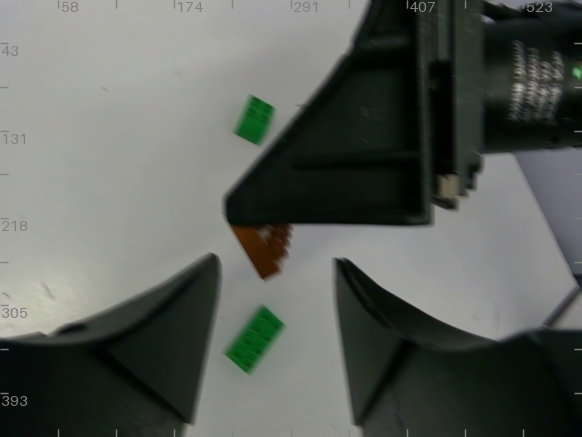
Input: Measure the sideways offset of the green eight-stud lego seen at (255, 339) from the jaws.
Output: left 0.031 meters
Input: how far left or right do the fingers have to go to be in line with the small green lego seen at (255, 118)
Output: left 0.038 meters
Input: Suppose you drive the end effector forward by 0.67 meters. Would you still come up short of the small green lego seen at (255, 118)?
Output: no
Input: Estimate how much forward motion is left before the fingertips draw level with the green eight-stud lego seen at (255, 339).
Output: 0.061 meters
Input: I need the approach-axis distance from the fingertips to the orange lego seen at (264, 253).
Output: 0.006 meters
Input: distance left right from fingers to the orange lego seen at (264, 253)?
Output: left 0.005 meters
